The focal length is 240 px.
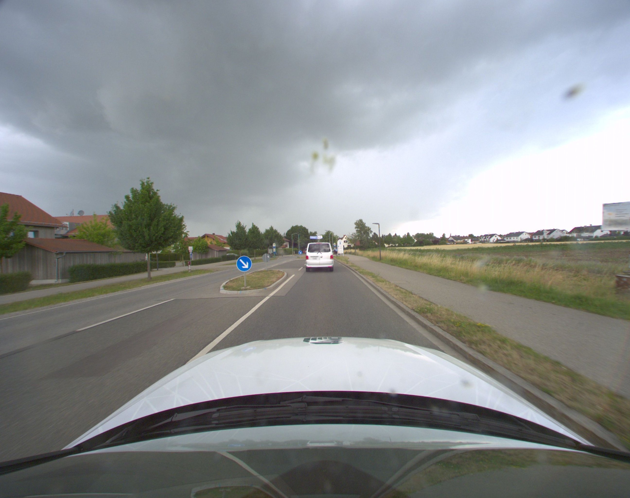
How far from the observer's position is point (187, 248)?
1296 inches

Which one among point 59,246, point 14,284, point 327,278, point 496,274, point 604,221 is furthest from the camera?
point 59,246

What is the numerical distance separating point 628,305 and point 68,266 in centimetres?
3005

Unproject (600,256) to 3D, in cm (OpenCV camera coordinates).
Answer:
(3165, 97, 2652)

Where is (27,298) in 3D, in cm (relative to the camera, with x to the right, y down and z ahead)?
(-1517, 263, 1223)

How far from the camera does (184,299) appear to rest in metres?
7.86

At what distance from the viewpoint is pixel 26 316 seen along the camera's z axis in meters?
6.65

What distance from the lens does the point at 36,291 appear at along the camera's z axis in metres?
14.6

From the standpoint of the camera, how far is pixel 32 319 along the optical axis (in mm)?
6189

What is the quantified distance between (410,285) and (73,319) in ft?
33.7

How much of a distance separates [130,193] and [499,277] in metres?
22.6

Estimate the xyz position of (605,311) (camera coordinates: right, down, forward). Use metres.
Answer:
(6.04, 1.33, 4.97)

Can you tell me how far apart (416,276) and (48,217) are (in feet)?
148

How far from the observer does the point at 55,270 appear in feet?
60.2

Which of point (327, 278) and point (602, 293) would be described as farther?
point (327, 278)

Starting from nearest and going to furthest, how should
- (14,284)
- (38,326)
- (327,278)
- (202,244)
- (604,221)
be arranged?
(38,326) → (604,221) → (327,278) → (14,284) → (202,244)

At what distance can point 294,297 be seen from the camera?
755 centimetres

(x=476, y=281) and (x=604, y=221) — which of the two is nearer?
(x=604, y=221)

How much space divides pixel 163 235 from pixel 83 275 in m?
7.76

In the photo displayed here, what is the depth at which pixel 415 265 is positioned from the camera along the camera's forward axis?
16539 mm

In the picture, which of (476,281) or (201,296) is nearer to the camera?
(201,296)

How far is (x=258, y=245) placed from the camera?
43804 mm

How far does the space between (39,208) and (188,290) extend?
38915 millimetres
